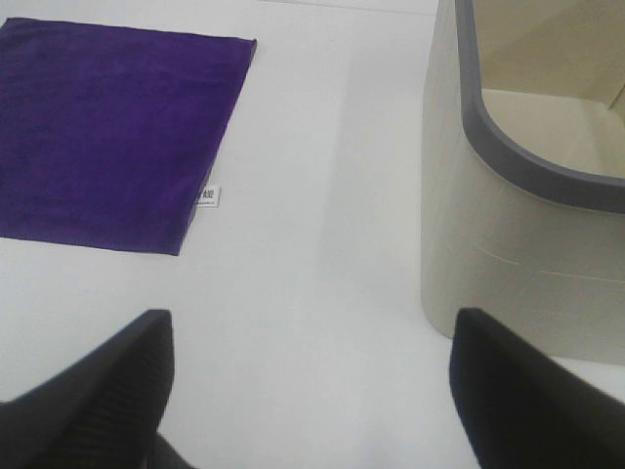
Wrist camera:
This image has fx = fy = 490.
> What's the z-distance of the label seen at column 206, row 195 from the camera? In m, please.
0.474 m
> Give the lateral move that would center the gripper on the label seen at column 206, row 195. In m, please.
0.096 m to the left
